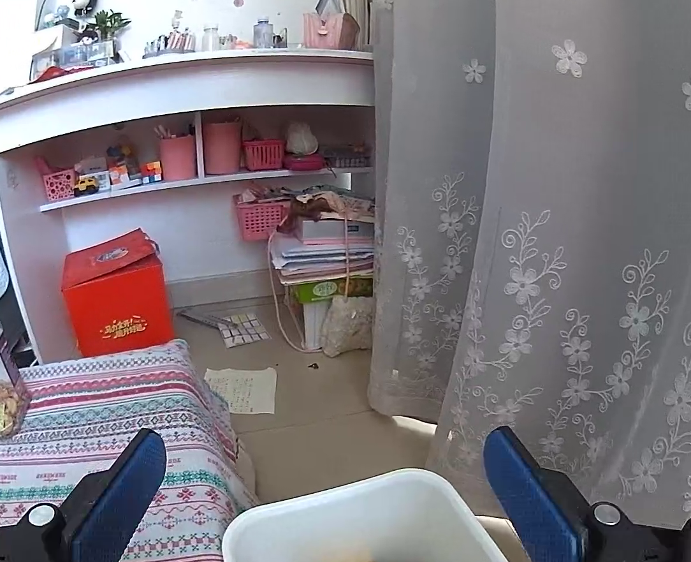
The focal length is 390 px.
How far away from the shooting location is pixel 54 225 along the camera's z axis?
935 mm

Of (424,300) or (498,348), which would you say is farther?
(424,300)

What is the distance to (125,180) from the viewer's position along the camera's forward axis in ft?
3.009

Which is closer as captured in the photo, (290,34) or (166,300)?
(166,300)

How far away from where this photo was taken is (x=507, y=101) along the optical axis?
372 mm

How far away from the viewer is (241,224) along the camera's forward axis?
1.082m

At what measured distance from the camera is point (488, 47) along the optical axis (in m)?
0.472

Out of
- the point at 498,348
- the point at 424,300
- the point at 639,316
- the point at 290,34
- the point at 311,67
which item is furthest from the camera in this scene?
the point at 290,34

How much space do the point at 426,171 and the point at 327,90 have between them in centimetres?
33.9

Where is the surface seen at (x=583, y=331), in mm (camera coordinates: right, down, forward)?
(271, 50, 386)

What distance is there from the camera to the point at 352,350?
1.021 meters

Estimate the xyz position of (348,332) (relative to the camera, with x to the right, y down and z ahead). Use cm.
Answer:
(0.7, 12.7, 96.8)

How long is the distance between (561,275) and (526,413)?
187 millimetres

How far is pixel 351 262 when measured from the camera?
930 mm

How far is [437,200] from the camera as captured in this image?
60.0 cm

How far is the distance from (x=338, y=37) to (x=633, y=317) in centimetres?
70.7

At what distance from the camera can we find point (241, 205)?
107.9 cm

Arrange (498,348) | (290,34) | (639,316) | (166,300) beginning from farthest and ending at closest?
(290,34) → (166,300) → (498,348) → (639,316)

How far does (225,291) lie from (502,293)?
1.043 m

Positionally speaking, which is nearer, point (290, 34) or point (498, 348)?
point (498, 348)

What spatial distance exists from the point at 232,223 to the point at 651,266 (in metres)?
1.152

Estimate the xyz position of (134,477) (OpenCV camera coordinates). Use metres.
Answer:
(-0.052, 0.047, 0.077)

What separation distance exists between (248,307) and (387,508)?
98.1 cm
